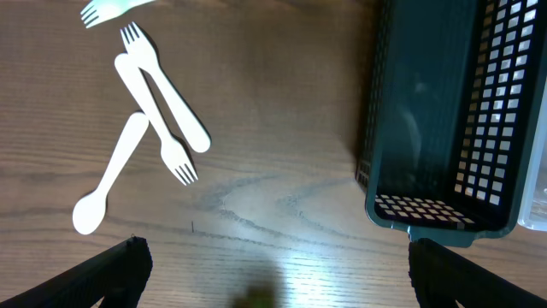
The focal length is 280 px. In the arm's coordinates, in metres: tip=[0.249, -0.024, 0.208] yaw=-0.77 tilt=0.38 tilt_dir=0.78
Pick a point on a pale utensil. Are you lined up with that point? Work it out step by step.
Pale utensil: pixel (90, 209)
Going straight down, the gripper lands at: (273, 169)
Gap right in the image ≈ -0.215 m
Gap up in the image ≈ -0.050 m
Image right, in the arm's axes = (cos(yaw), sin(yaw)) = (cos(-0.77), sin(-0.77)) = (0.718, -0.696)
Image up, in the arm's axes = (-sin(yaw), cos(yaw)) = (0.696, 0.718)
Move = gap right · image right + gap up · image up = -0.215 · (0.718, -0.696) + (-0.050) · (0.696, 0.718) = (-0.189, 0.114) m
Goal = tip + move = (0.249, -0.024) + (-0.189, 0.114) = (0.060, 0.090) m
Length of the move = √((-0.189)² + 0.114²) = 0.221 m
Lined up (within 0.02 m)? 0.221 ≥ 0.02, so no
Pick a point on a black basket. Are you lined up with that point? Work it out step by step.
Black basket: pixel (460, 63)
Going straight down, the gripper lands at: (273, 169)
Gap right in the image ≈ 0.203 m
Gap up in the image ≈ 0.119 m
Image right, in the arm's axes = (cos(yaw), sin(yaw)) = (cos(-0.77), sin(-0.77)) = (0.718, -0.696)
Image up, in the arm's axes = (-sin(yaw), cos(yaw)) = (0.696, 0.718)
Move = gap right · image right + gap up · image up = 0.203 · (0.718, -0.696) + 0.119 · (0.696, 0.718) = (0.229, -0.056) m
Goal = tip + move = (0.249, -0.024) + (0.229, -0.056) = (0.478, -0.080) m
Length of the move = √(0.229² + (-0.056)²) = 0.236 m
Lined up (within 0.02 m)? 0.236 ≥ 0.02, so no
